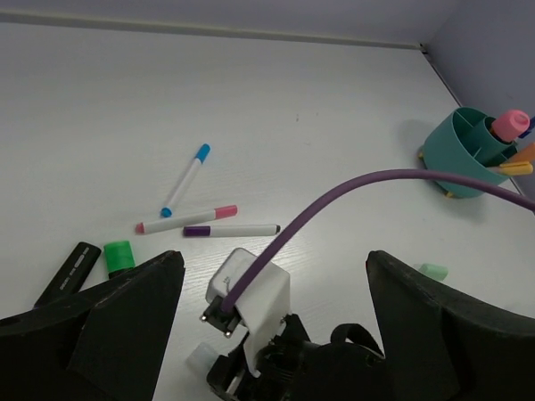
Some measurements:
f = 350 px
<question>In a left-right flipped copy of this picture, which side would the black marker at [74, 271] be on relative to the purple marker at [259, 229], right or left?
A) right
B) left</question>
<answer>A</answer>
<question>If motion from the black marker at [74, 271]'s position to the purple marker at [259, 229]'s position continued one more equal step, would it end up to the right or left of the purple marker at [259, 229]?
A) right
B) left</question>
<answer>A</answer>
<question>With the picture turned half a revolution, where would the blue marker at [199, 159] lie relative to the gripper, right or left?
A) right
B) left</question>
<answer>A</answer>
